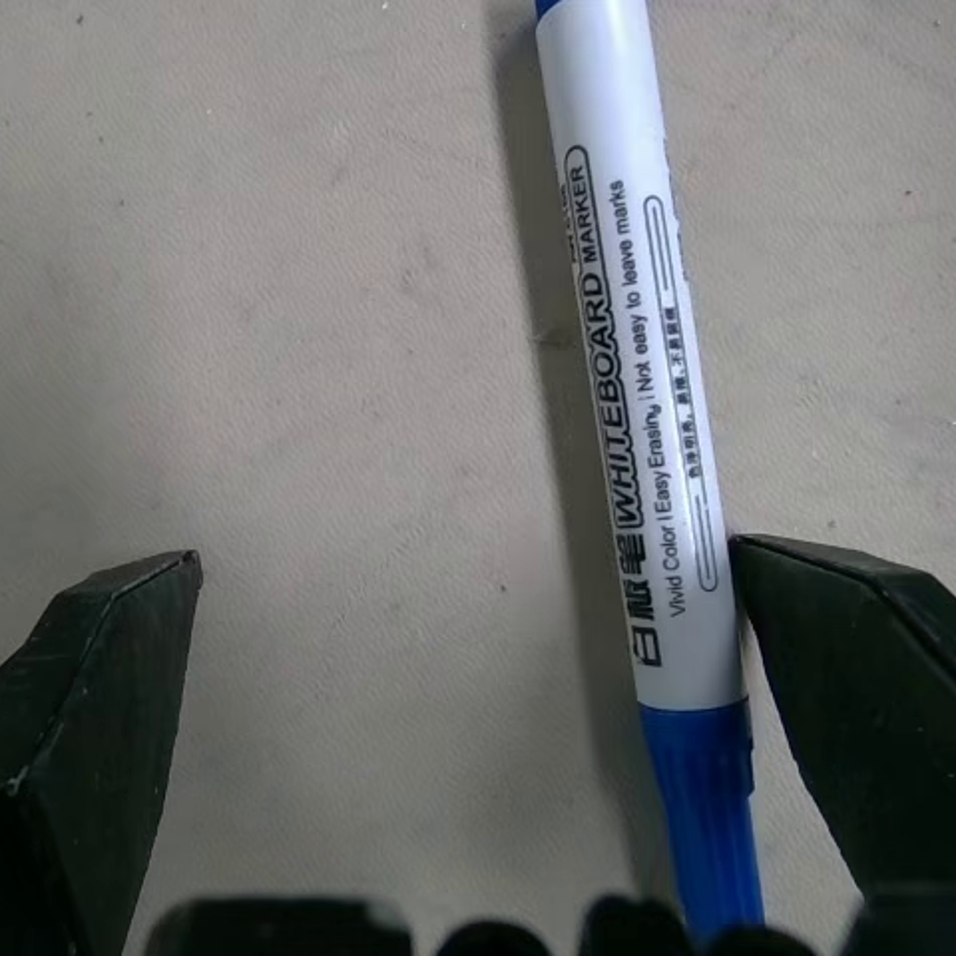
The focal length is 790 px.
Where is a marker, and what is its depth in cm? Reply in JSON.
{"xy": [646, 457], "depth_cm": 9.6}
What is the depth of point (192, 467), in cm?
10.8
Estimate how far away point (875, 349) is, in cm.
10.5
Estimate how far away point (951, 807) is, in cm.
6.5
